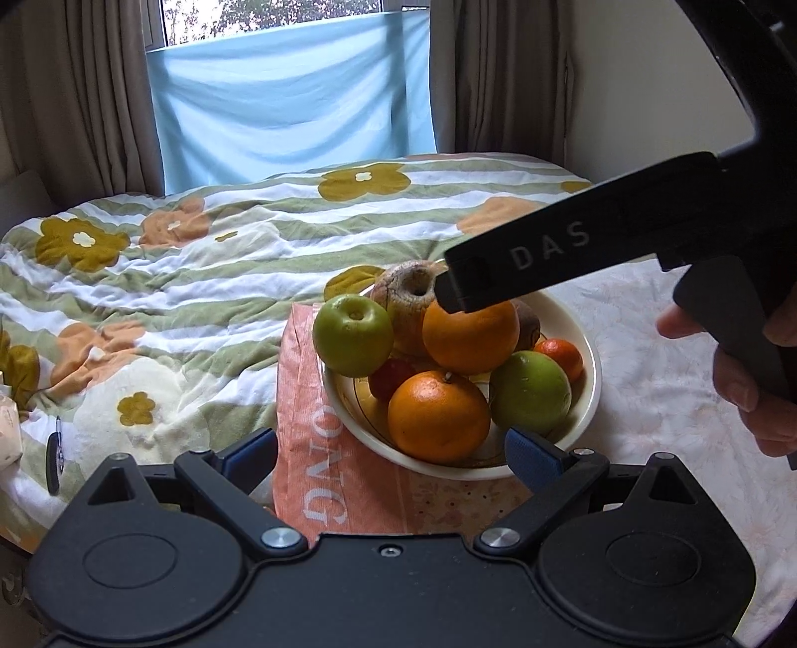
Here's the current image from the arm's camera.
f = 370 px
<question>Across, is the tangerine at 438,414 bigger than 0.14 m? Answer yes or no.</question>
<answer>No.</answer>
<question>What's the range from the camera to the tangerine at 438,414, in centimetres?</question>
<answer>19.6 cm.</answer>
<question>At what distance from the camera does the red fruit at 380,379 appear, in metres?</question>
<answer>0.249 m.</answer>
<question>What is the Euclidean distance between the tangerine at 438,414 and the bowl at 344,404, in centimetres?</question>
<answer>6.7 cm.</answer>
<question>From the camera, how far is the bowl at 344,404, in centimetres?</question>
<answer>23.4 cm.</answer>
